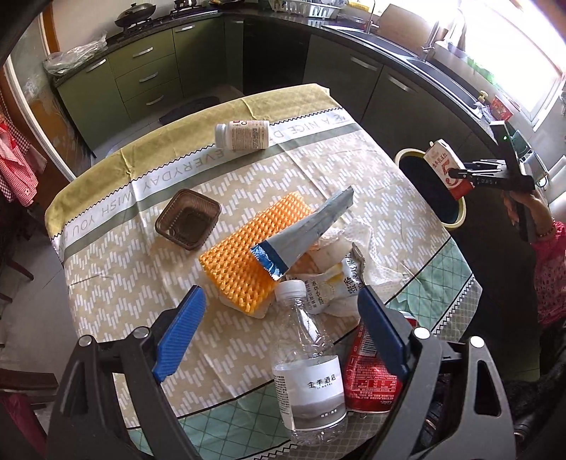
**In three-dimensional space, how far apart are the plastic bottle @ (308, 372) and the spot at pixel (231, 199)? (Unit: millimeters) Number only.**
231

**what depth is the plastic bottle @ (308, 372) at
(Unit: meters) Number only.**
0.16

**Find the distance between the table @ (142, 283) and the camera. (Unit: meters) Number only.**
0.23

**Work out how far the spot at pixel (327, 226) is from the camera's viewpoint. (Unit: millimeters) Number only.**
222

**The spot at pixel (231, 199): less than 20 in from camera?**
Yes.

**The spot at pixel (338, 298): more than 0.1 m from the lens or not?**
Yes.

